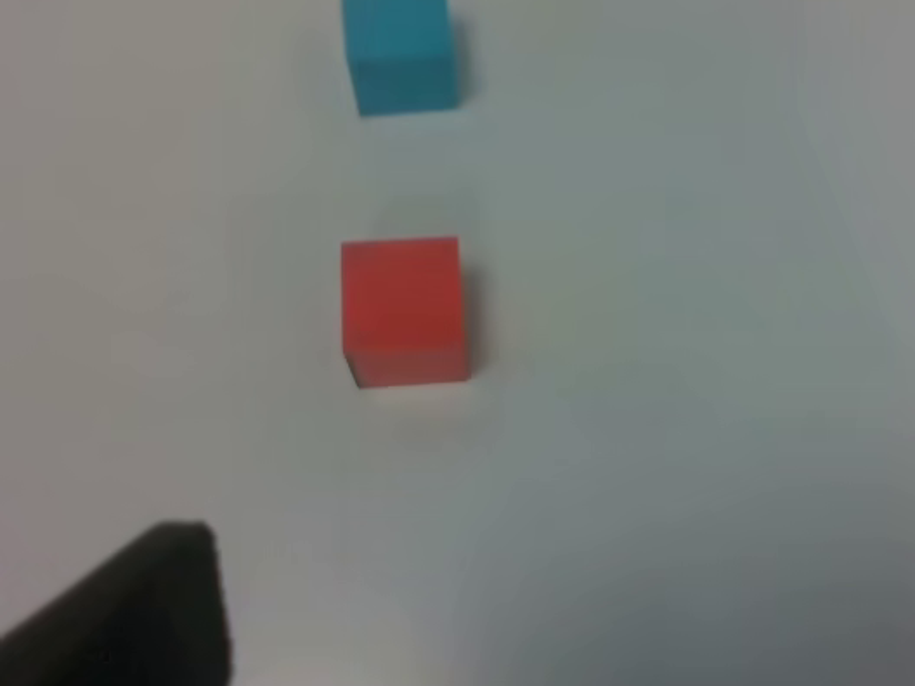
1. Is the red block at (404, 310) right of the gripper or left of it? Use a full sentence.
Compared with the jaws, the red block at (404, 310) is off to the left.
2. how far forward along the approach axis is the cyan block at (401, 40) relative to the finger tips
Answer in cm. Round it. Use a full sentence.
Along the tool axis, the cyan block at (401, 40) sits beyond the tool tip by 29 centimeters.
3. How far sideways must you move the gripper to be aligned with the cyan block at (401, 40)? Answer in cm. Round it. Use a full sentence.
Measured sideways from the fingers, the position of the cyan block at (401, 40) is 6 centimeters left.
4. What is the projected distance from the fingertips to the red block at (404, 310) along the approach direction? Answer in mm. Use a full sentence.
In the pointing direction, the distance still to close between the jaws and the red block at (404, 310) is 210 millimeters.
